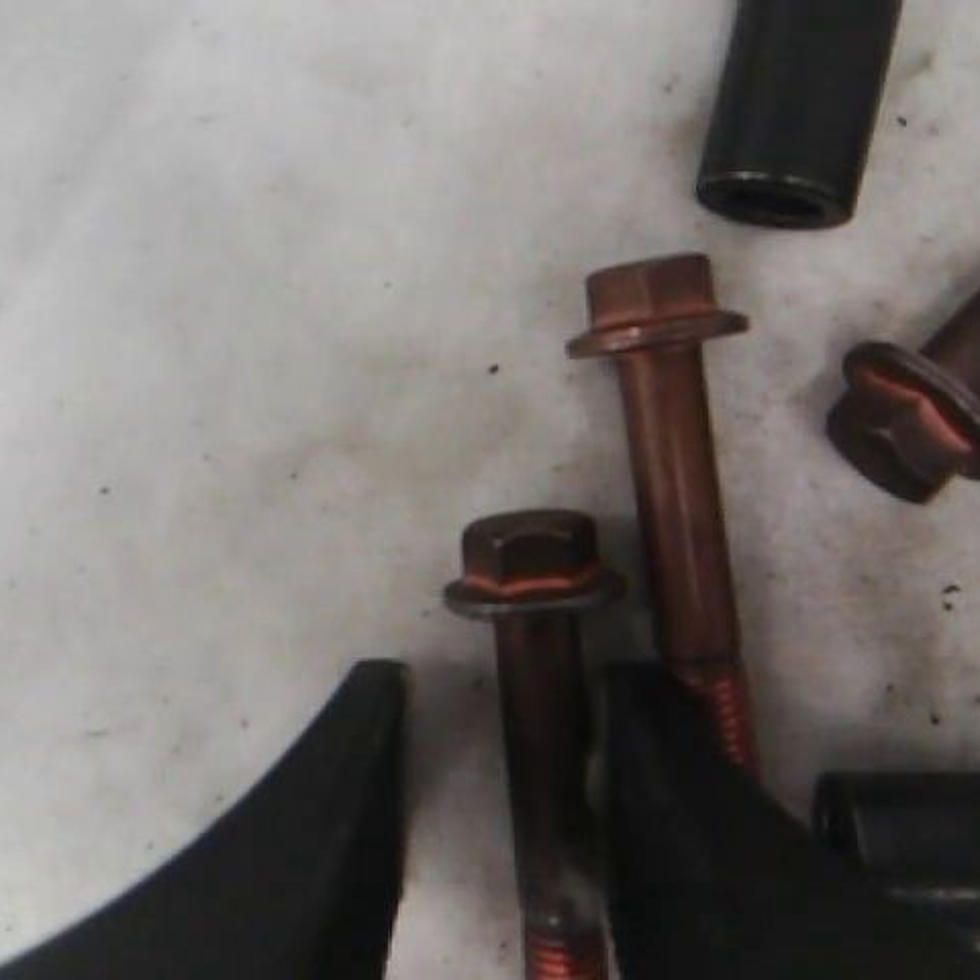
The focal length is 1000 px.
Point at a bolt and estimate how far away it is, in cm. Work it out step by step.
Pixel: (533, 615)
Edge pixels: (520, 907), (537, 511)
Apparent size = √((537 − 520)² + (907 − 511)²) = 396 px
True size ≈ 4.6 cm
Distance from the camera = focal length × true size ÷ apparent size = 1000 × 4.6 ÷ 396 = 11.6 cm
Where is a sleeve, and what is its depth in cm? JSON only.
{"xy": [807, 105], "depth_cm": 10.6}
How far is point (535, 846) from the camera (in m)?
0.113
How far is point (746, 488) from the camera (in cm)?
12.1
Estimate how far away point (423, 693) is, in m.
0.123
